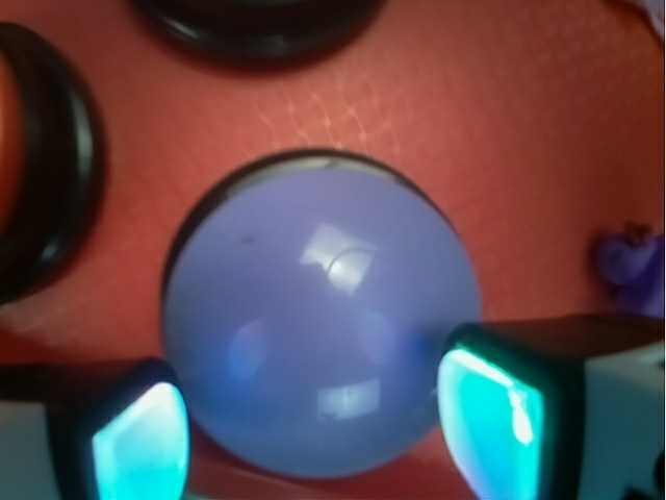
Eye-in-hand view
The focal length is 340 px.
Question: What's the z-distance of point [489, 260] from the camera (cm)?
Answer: The photo places point [489, 260] at a depth of 11.3cm.

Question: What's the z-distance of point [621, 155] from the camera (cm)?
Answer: The photo places point [621, 155] at a depth of 11.7cm.

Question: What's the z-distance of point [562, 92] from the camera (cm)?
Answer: The photo places point [562, 92] at a depth of 11.3cm.

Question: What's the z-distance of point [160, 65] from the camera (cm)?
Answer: The photo places point [160, 65] at a depth of 10.1cm.

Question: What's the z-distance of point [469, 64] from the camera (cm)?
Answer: The photo places point [469, 64] at a depth of 11.0cm.

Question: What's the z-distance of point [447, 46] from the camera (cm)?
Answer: The photo places point [447, 46] at a depth of 10.9cm.

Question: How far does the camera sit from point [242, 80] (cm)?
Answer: The depth of point [242, 80] is 10.4cm.

